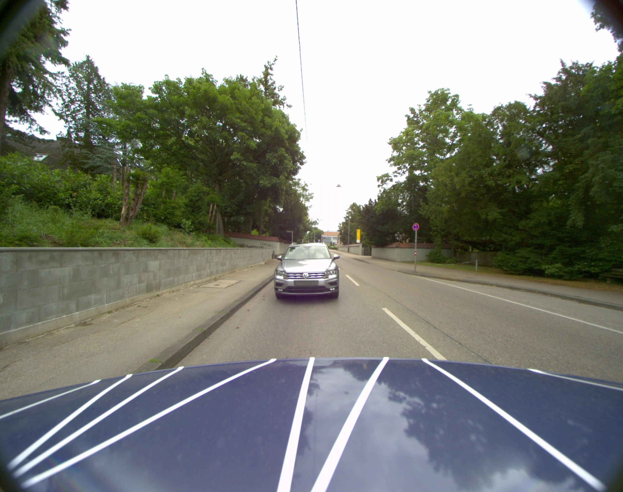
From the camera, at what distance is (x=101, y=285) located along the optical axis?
4029mm

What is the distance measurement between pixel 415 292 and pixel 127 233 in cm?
1040

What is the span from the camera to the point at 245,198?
17.8 meters

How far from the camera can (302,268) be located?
6.07 metres

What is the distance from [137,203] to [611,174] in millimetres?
17068

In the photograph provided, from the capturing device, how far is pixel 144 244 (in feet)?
23.4

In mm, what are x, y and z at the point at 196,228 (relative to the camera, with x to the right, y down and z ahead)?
(-6240, -1042, 11700)

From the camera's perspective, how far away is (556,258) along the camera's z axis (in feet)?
34.7

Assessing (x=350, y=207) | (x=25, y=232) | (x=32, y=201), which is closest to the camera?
(x=25, y=232)

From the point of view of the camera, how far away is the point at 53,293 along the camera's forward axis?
330 cm

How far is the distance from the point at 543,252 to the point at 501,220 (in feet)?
8.11

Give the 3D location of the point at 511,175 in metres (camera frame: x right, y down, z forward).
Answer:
(10.59, -3.87, 11.67)

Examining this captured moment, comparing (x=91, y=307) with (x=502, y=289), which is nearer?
(x=91, y=307)

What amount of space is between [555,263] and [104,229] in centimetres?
1902

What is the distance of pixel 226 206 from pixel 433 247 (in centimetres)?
2013

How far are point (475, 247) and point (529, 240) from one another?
13.2m

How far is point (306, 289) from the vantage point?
17.4 feet

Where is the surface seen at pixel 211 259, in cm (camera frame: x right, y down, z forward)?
(-389, 40, 837)

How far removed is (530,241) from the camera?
12756 mm

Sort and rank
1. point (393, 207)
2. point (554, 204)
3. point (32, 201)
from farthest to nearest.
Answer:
point (393, 207)
point (554, 204)
point (32, 201)

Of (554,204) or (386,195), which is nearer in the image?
(554,204)

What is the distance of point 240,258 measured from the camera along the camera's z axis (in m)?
11.8

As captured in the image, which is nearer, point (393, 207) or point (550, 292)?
point (550, 292)
